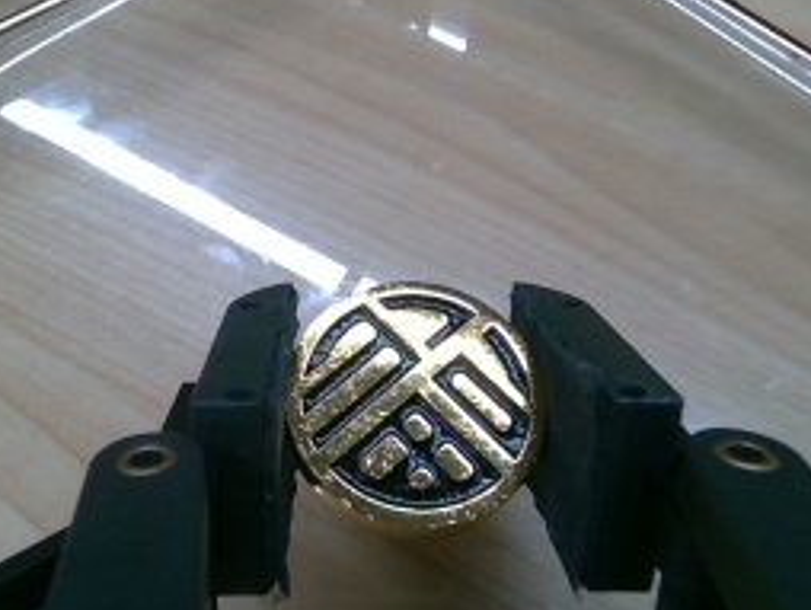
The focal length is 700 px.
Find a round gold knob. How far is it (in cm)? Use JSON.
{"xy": [413, 404], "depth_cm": 8.4}
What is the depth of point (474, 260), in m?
0.143
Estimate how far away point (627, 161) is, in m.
0.156
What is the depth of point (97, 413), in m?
0.127
